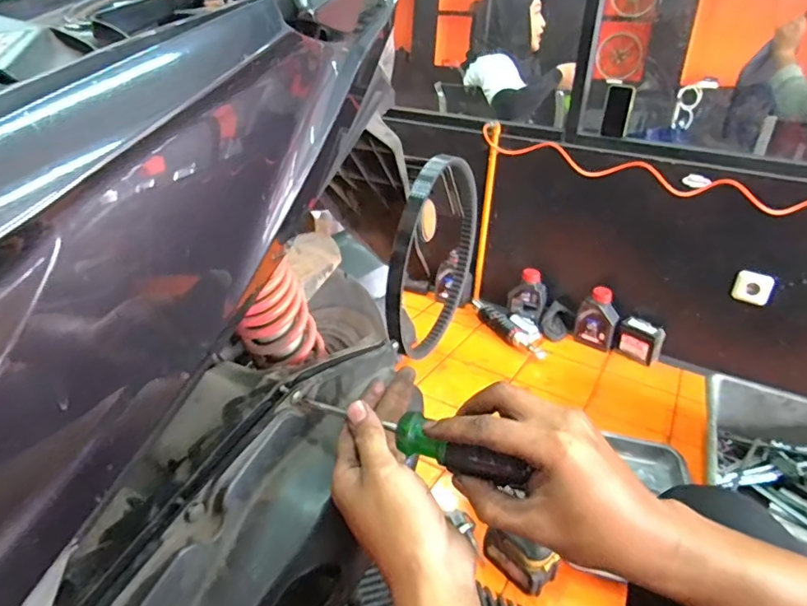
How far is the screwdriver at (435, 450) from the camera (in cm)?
35.7
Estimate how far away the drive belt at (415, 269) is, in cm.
70.7
